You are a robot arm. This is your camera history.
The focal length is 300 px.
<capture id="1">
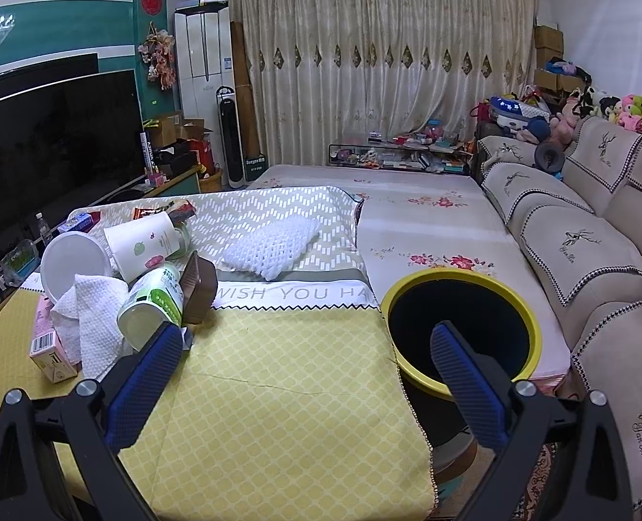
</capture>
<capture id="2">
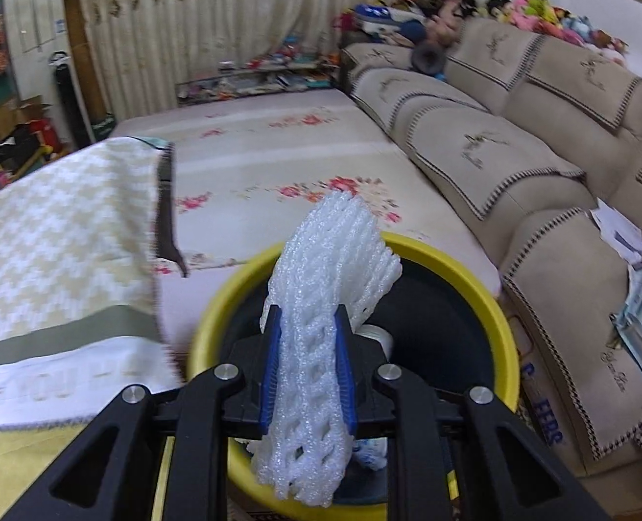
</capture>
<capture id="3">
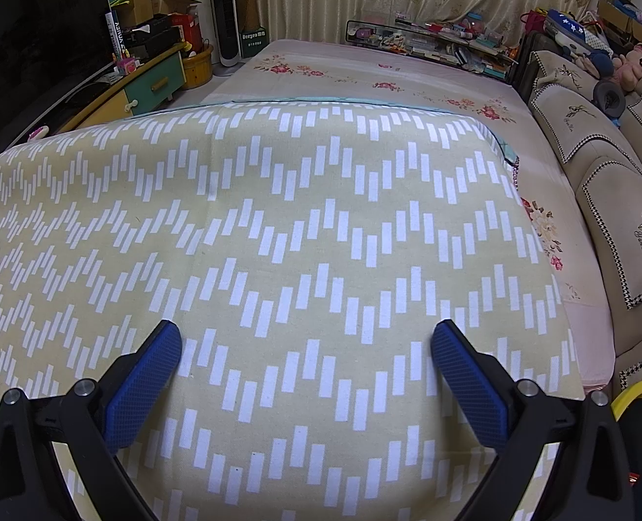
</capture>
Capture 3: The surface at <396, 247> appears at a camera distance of 0.13 meters.
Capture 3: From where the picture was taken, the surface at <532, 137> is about 1.17 meters away.
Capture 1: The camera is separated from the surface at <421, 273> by 0.44 meters.
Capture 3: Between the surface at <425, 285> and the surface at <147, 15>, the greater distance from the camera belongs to the surface at <147, 15>.
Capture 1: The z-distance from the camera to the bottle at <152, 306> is 0.22 meters.
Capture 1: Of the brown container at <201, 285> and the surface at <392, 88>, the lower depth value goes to the brown container at <201, 285>.
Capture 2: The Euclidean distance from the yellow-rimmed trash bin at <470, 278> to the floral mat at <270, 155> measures 1.24 meters.
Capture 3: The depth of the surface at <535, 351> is 0.10 meters.
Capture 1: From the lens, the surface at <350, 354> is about 0.28 meters away.
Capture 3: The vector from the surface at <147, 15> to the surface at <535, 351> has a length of 2.07 meters.
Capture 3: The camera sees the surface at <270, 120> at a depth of 0.15 meters.
